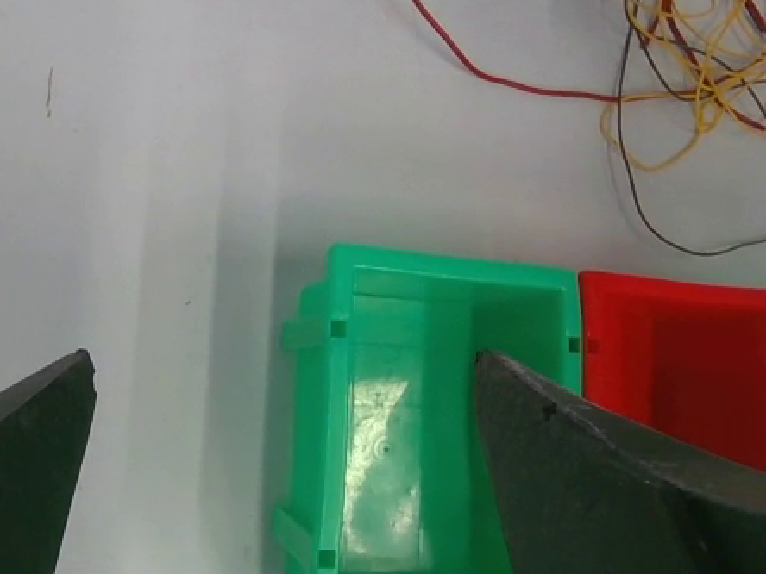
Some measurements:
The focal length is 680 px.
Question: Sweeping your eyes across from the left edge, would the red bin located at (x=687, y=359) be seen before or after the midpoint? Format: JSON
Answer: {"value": "after"}

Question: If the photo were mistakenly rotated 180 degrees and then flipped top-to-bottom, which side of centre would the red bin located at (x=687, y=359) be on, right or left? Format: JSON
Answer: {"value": "left"}

